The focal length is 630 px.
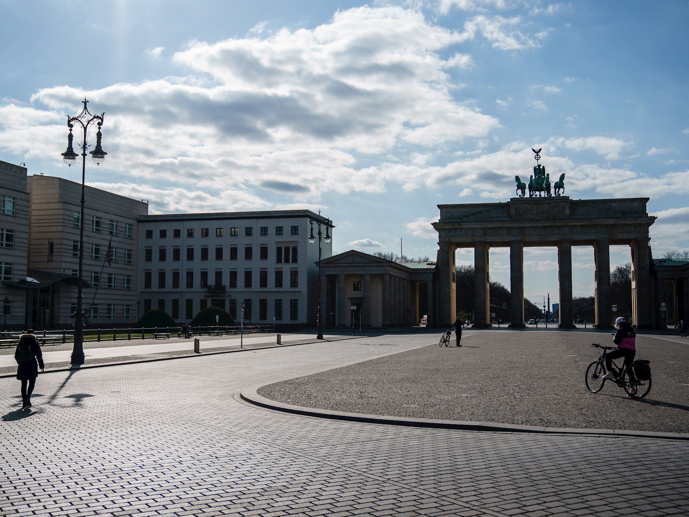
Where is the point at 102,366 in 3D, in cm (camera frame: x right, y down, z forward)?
(-970, 432, 2528)

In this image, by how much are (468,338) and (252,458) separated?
4885cm

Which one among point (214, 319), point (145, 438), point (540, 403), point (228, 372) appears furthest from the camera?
point (214, 319)

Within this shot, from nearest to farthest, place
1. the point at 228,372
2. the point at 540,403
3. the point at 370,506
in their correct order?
the point at 370,506 < the point at 540,403 < the point at 228,372

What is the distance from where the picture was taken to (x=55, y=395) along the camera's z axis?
53.2ft

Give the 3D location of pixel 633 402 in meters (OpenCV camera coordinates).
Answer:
(6.60, 3.30, 14.51)

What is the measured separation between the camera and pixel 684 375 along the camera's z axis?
20676mm

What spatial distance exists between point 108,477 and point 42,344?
1427 inches

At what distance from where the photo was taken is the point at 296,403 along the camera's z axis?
570 inches

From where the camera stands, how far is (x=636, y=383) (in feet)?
49.6

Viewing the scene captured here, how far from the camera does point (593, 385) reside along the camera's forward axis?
53.2ft

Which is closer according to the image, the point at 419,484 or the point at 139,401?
the point at 419,484

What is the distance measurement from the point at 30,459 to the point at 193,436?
258 centimetres

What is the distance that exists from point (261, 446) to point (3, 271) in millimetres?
63716

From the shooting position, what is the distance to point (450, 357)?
1212 inches

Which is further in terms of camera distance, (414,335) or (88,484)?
(414,335)

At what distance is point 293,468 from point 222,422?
13.7 feet

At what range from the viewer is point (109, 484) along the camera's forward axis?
765 centimetres

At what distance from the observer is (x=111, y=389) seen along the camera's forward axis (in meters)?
17.6

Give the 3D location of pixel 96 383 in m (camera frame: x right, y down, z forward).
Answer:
(-7.54, 3.80, 19.16)

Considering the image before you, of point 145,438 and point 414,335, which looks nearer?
point 145,438

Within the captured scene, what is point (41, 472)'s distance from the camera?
27.1 ft

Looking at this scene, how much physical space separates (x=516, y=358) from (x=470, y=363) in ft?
12.6
